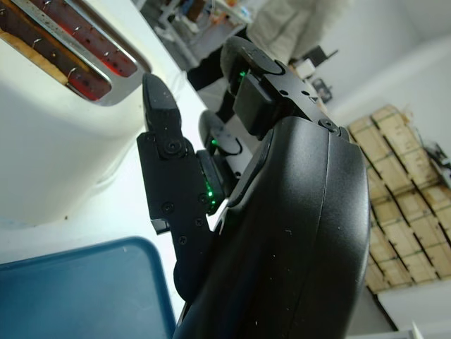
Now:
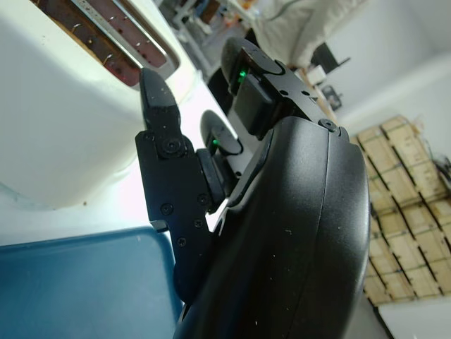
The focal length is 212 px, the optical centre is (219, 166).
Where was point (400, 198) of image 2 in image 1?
[393, 187]
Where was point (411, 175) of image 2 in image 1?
[403, 163]
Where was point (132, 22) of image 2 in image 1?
[99, 32]
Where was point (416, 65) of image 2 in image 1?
[403, 54]
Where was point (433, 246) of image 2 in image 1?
[427, 232]
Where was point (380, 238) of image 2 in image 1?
[376, 226]
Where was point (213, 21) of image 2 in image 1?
[199, 19]
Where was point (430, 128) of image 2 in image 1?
[420, 116]
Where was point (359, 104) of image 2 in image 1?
[348, 95]
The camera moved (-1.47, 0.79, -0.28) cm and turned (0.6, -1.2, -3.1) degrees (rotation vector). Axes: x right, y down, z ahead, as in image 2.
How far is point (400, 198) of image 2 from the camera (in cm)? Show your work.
In image 1: (393, 187)
Lens distortion: small
Corrected for the turn = (393, 187) rotated by (-0.6, 1.2, 3.1) degrees = (399, 199)
Shift in x = 399 − 400 = -1 px, too small to triangulate
Depth by eye ≈ 294.5 cm
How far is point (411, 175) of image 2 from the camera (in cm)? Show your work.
In image 1: (403, 163)
Lens distortion: small
Corrected for the turn = (403, 163) rotated by (-0.6, 1.2, 3.1) degrees = (411, 175)
Shift in x = 411 − 411 = 0 px, too small to triangulate
Depth by eye ≈ 286.4 cm
